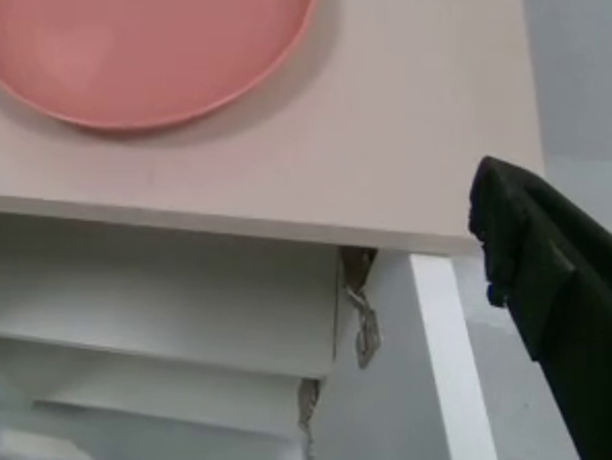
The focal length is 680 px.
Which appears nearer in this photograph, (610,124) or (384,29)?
(384,29)

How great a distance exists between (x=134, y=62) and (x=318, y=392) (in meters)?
0.468

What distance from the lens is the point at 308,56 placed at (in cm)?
32.9

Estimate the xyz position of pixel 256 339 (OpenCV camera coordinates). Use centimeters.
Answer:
(-4.8, 10.1, 63.0)

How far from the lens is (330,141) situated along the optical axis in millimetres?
307

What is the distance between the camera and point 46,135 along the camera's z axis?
299 millimetres

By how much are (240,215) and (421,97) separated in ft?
0.334

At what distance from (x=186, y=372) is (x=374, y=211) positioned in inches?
25.06

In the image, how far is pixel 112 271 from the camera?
64.6 centimetres

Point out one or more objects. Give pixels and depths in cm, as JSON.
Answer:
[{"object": "plate", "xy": [141, 1], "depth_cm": 34.1}]

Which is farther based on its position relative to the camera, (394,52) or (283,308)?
(283,308)

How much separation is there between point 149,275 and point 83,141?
36.3 centimetres

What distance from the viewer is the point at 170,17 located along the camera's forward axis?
338 millimetres

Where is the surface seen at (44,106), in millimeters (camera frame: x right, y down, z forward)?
(-122, -57, 296)

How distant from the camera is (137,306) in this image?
0.635m

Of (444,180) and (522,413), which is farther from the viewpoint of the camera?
(522,413)

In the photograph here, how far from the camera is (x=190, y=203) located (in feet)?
0.944

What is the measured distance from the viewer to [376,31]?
33.8 centimetres
